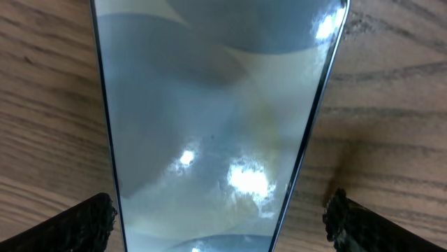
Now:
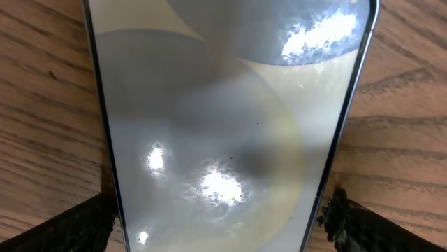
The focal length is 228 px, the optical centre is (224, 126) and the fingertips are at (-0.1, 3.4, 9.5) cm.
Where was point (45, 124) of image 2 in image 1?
[30, 103]
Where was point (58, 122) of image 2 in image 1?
[39, 101]
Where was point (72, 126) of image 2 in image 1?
[52, 104]
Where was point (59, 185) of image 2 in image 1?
[50, 158]
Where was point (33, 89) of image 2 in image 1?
[16, 74]
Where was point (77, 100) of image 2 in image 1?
[51, 81]
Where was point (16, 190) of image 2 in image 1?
[20, 164]
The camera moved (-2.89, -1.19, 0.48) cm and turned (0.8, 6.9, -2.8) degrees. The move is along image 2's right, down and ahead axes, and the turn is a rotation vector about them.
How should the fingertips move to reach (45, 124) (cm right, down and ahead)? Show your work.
Match in image 1: (30, 103)
Lens distortion: small
Corrected for the turn = (30, 103) rotated by (-0.8, -6.9, 2.8) degrees = (-21, 92)
Parallax in x = -21 - 45 = -66 px
Pixels from centre = -21 - 224 = -245 px
Depth = (focal length · move right - pixels from centre · move ahead) / parallax = (228 · (-2.89) - (-245) · 0.48) / (-66) = (-658.92 - (-117.6)) / (-66) = -541.32 / (-66) = 8.2 cm
Right of the camera = (x - centre x) · depth / focal length = (45 - 224) · 8.2 / 228 = -6.4 cm
Down from the camera = (y - centre y) · depth / focal length = (124 - 126) · 8.2 / 228 = -0.1 cm
Offset = (right, down, depth) - fingertips = (-6.4, -0.1, 8.2) - (-0.1, 3.4, 9.5) = (-6.3, -3.5, -1.3) cm
Between the fingers? no
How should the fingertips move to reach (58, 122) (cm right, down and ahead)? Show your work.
Match in image 1: (39, 101)
Lens distortion: small
Corrected for the turn = (39, 101) rotated by (-0.8, -6.9, 2.8) degrees = (-10, 91)
Parallax in x = -10 - 58 = -68 px
Pixels from centre = -10 - 224 = -234 px
Depth = (focal length · move right - pixels from centre · move ahead) / parallax = (228 · (-2.89) - (-234) · 0.48) / (-68) = (-658.92 - (-112.32)) / (-68) = -546.6 / (-68) = 8.0 cm
Right of the camera = (x - centre x) · depth / focal length = (58 - 224) · 8.0 / 228 = -5.8 cm
Down from the camera = (y - centre y) · depth / focal length = (122 - 126) · 8.0 / 228 = -0.1 cm
Offset = (right, down, depth) - fingertips = (-5.8, -0.1, 8.0) - (-0.1, 3.4, 9.5) = (-5.7, -3.5, -1.5) cm
Between the fingers? no
